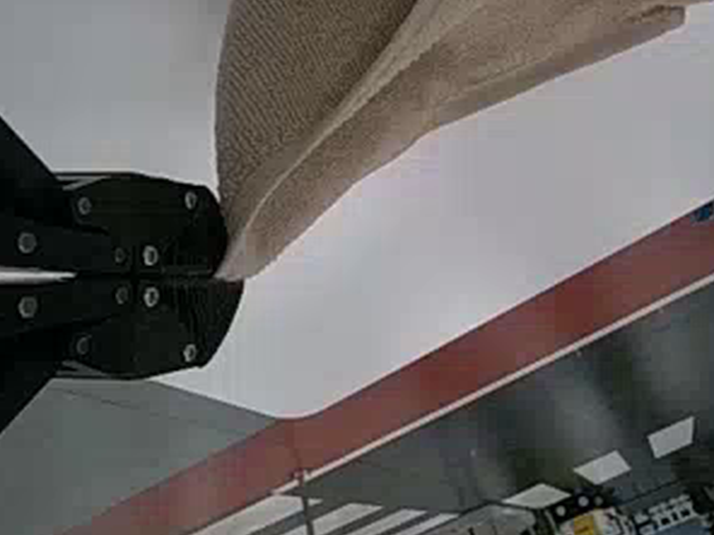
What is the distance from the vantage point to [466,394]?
9.838ft

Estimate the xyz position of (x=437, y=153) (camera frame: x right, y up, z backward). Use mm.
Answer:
(53, 74, -338)

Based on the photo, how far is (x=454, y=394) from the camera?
2.946 meters

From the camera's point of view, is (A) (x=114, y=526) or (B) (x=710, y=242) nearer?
(B) (x=710, y=242)

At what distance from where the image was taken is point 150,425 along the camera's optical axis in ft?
7.456

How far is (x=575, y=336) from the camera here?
2.775 metres

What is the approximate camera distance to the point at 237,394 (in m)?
0.519

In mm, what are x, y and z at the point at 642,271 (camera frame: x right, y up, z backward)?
(1380, -17, -2385)

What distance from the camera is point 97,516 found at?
290.3 cm

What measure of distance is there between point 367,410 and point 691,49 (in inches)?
104.10

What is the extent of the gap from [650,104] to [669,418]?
6.009 m

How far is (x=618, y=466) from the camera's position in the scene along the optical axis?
21.696ft

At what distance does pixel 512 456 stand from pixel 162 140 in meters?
4.830

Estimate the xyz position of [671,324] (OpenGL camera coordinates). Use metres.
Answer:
(1.955, -0.353, -3.041)

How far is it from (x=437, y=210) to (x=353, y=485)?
3765 millimetres

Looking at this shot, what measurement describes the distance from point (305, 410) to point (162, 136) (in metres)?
0.377

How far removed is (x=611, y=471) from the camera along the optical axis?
677.3cm

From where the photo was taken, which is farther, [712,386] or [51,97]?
[712,386]

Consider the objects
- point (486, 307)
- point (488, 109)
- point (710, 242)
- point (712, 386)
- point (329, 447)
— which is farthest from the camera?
point (712, 386)

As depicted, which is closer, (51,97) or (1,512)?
(51,97)

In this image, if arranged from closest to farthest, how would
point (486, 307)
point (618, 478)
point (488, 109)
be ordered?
1. point (488, 109)
2. point (486, 307)
3. point (618, 478)

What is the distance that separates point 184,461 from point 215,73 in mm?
2719

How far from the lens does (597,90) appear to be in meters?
0.325
